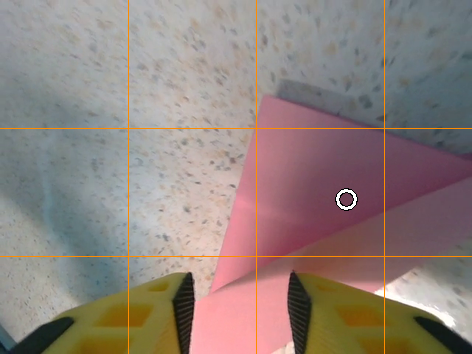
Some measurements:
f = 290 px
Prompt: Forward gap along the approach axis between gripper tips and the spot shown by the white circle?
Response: Around 0.8 inches forward.

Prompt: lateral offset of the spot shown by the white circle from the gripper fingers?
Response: Looks like 1.5 inches to the right.

